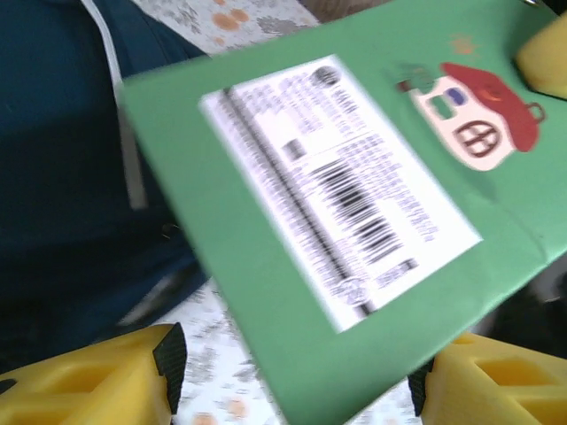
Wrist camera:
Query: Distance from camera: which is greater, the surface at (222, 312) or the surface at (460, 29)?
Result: The surface at (222, 312), I'd say.
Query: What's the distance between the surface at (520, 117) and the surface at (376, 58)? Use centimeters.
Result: Estimated: 4.5 cm.
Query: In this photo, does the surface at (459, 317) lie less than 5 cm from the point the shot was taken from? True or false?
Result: False.
